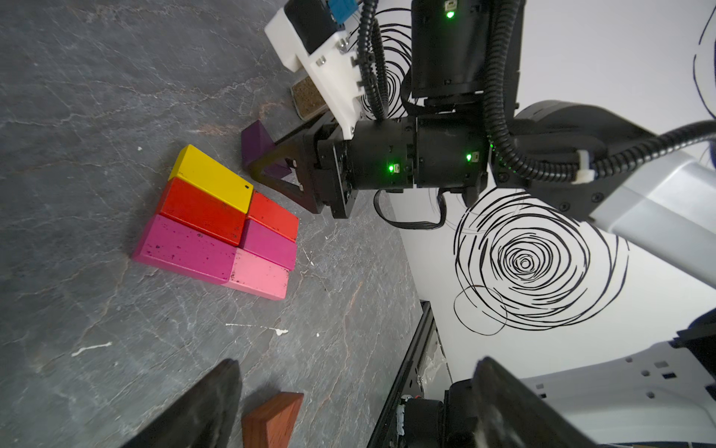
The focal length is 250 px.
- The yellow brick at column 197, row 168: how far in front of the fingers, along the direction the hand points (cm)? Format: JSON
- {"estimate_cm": 13.4}
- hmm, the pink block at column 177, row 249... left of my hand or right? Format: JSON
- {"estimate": "left"}
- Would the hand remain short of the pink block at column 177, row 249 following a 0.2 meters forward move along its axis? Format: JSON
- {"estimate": false}
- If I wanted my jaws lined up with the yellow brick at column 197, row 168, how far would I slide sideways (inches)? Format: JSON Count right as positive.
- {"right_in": -4.9}
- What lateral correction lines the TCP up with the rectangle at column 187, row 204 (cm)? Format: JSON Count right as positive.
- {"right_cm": -12.4}
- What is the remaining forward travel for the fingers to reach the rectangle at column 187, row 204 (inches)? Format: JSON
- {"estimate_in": 4.3}
